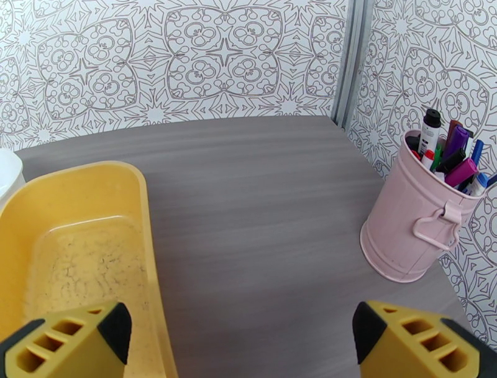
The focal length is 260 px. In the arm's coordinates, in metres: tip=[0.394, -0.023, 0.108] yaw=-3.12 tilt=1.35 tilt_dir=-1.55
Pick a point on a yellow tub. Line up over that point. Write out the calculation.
Yellow tub: at (81, 261)
Spot straight below the gripper: (248, 367)
Offset right in the image ≈ -0.158 m
Offset up in the image ≈ 0.076 m
Image right, in the arm's axes = (cos(yaw), sin(yaw)) = (cos(-3.12), sin(-3.12)) = (-1.000, -0.022)
Image up, in the arm's axes = (-sin(yaw), cos(yaw)) = (0.022, -1.000)
Move = offset right · image right + offset up · image up = -0.158 · (-1.000, -0.022) + 0.076 · (0.022, -1.000) = (0.160, -0.073) m
Goal = tip + move = (0.394, -0.023) + (0.160, -0.073) = (0.554, -0.096) m
Length of the move = √(0.160² + (-0.073)²) = 0.176 m
Lined up to begin with (within 0.02 m)? 0.176 ≥ 0.02, so no
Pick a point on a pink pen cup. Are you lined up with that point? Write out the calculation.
Pink pen cup: at (410, 230)
Spot straight below the gripper: (248, 367)
Offset right in the image ≈ 0.130 m
Offset up in the image ≈ 0.079 m
Image right, in the arm's axes = (cos(yaw), sin(yaw)) = (cos(-3.12), sin(-3.12)) = (-1.000, -0.022)
Image up, in the arm's axes = (-sin(yaw), cos(yaw)) = (0.022, -1.000)
Move = offset right · image right + offset up · image up = 0.130 · (-1.000, -0.022) + 0.079 · (0.022, -1.000) = (-0.128, -0.082) m
Goal = tip + move = (0.394, -0.023) + (-0.128, -0.082) = (0.266, -0.105) m
Length of the move = √((-0.128)² + (-0.082)²) = 0.152 m
Lined up (within 0.02 m)? 0.152 ≥ 0.02, so no
